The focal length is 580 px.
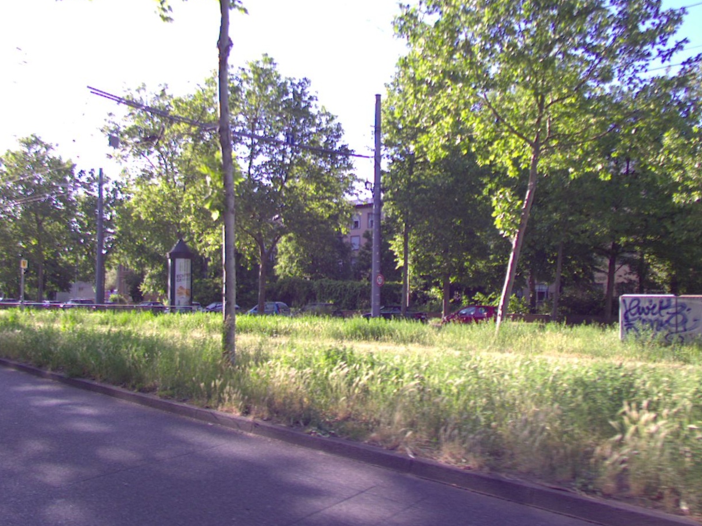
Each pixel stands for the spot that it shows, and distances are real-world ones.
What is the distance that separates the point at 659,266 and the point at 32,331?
37.6m

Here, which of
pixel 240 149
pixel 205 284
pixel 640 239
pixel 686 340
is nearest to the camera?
pixel 240 149

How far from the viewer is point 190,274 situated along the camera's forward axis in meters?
37.5

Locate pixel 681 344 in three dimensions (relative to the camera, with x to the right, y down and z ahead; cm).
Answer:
(720, 173, 1265)

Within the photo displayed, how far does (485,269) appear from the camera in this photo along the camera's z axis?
39930 millimetres

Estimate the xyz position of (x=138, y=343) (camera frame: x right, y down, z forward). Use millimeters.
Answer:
(-3105, 1132, 8320)

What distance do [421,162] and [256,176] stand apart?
382 inches

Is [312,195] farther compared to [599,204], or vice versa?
[312,195]

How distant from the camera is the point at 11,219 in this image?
5429 cm

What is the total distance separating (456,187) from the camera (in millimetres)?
27939

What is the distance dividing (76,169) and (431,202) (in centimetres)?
4127

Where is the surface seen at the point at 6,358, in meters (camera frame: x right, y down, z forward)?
(-6.14, 1.66, 10.13)

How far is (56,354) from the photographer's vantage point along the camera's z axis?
9.69 meters

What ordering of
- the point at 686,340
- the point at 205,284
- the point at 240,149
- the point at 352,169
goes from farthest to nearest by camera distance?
the point at 205,284 → the point at 352,169 → the point at 686,340 → the point at 240,149

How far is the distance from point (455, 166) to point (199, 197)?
18375mm

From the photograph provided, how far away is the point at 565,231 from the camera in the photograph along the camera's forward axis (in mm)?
28310

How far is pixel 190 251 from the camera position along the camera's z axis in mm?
37282

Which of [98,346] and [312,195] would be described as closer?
[98,346]

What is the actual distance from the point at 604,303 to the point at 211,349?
3547 cm

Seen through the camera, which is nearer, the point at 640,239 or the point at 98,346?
the point at 98,346

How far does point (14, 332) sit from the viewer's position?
11.7m

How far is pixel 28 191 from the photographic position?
5174 cm

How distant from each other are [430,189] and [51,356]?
20.5 metres
